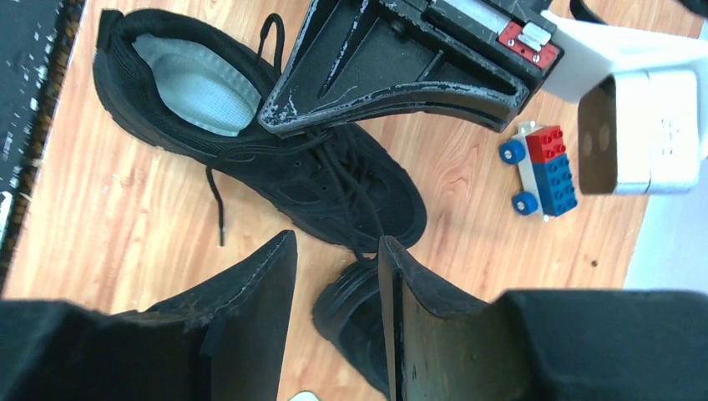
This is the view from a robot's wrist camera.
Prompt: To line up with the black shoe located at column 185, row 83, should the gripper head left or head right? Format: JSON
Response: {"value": "left"}

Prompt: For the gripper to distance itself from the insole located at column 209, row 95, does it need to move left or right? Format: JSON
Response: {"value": "right"}

